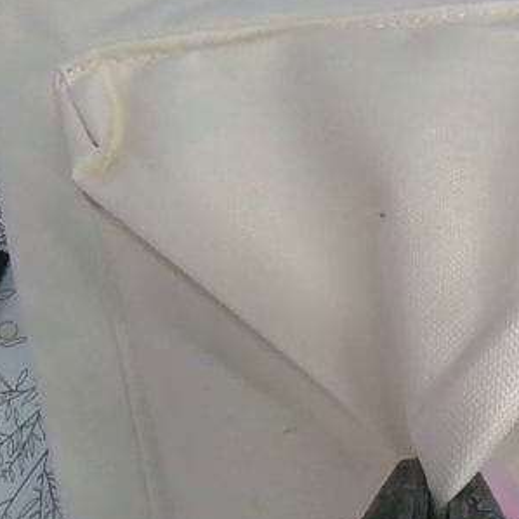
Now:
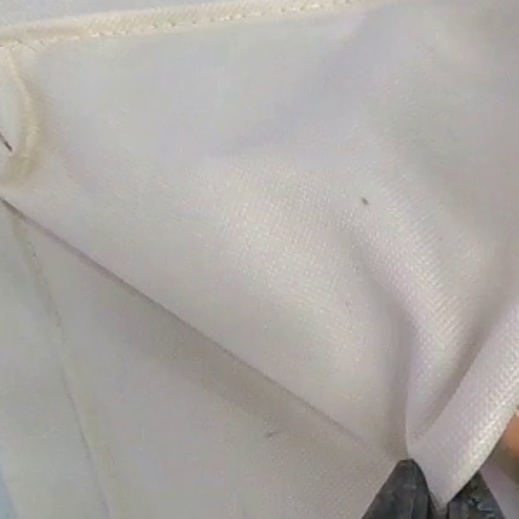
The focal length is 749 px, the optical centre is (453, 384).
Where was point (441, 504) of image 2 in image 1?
on the gripper
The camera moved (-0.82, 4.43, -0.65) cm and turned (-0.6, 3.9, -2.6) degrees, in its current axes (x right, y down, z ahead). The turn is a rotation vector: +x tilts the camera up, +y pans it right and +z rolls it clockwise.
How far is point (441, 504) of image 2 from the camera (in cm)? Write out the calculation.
Match in image 1: it moves with the camera, so can't triangulate
Estimated depth ≈ 11.8 cm
